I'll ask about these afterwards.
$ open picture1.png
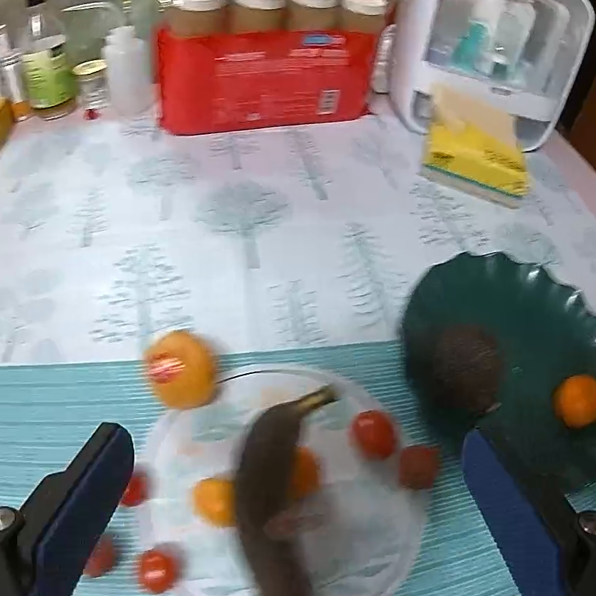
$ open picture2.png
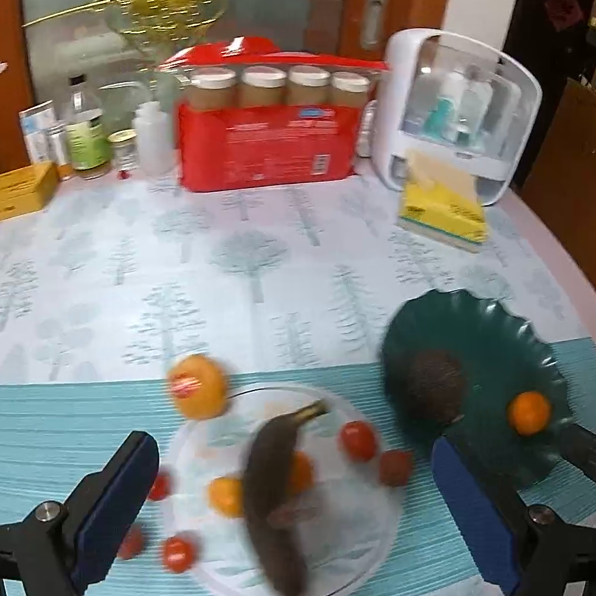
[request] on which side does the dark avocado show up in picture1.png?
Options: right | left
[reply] right
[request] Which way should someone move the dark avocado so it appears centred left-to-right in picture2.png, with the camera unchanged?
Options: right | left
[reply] left
